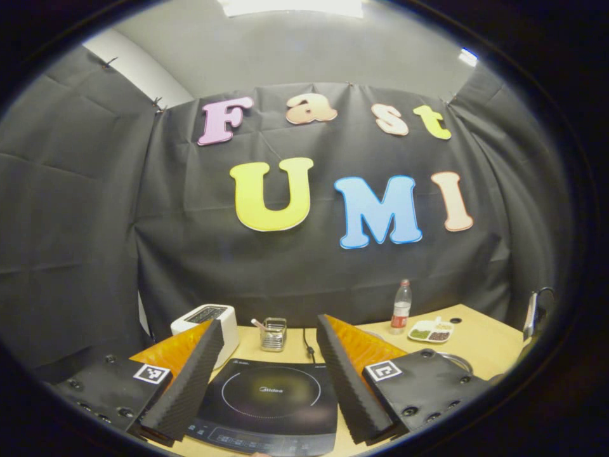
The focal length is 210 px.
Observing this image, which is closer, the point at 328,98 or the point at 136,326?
the point at 136,326

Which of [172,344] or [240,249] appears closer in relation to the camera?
[172,344]

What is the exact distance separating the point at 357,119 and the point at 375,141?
159mm

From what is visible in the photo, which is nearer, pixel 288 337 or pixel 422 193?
pixel 288 337

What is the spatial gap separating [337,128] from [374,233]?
57.2 cm

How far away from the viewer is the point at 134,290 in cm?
63.4

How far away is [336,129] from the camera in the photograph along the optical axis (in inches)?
33.62

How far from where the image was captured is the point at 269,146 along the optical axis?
0.832 meters

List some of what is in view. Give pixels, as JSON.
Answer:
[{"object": "cooktop", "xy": [271, 400]}]

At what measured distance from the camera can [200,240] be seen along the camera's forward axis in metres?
0.768

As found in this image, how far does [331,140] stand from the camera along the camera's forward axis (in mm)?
847

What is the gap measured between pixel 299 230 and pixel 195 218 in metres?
0.446

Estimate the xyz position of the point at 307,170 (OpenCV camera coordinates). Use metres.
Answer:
(0.022, -0.276, 0.824)

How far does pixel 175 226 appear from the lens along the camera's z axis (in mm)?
765

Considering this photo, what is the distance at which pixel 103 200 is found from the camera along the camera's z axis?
21.19 inches

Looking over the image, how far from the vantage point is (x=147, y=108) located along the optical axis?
0.775 metres

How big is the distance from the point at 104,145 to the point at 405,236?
1.471 m

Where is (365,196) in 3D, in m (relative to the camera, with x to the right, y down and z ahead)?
(0.257, -0.150, 0.814)
